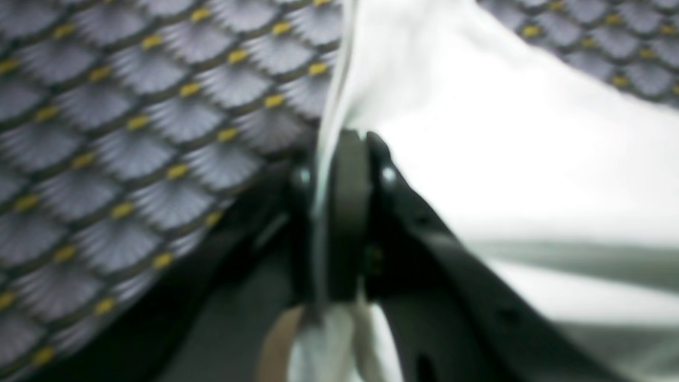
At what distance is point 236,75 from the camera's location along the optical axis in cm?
19.6

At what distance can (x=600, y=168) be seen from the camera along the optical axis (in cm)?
19.6

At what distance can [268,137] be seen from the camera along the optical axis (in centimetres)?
19.3

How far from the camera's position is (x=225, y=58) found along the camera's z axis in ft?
0.645

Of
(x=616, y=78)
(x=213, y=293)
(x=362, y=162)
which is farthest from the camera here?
(x=616, y=78)

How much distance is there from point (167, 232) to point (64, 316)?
0.052m

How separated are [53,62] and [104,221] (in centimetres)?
7.8

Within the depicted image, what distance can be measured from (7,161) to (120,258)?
6.5 cm

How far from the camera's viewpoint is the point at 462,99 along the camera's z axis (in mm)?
192

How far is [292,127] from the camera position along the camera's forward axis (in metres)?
0.196

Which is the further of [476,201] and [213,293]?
[476,201]

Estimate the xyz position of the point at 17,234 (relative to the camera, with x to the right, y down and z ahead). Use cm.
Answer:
(-13.5, 1.8, 16.8)

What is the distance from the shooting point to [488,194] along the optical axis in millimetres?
185

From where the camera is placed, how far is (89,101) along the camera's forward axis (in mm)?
182

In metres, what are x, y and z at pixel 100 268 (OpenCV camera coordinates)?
(-0.101, 0.033, 0.171)

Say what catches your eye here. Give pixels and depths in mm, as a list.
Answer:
- T-shirt (519, 157): 191 mm

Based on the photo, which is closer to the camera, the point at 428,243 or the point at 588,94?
the point at 428,243

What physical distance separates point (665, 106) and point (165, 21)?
273mm
